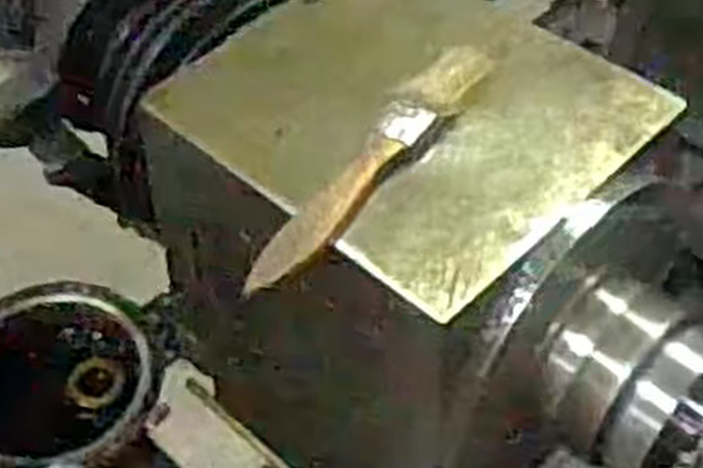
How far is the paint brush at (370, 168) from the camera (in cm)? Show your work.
Edges: (477, 48), (242, 293)
True size parallel to the image plane ≈ 13.3 cm
Apparent size = √((477 - 242)² + (293 - 48)²) = 339 px
Focal length ≈ 1150 px
Distance from the camera = focal length · true size / apparent size = 1150 · 13.3 / 339 = 45.1 cm
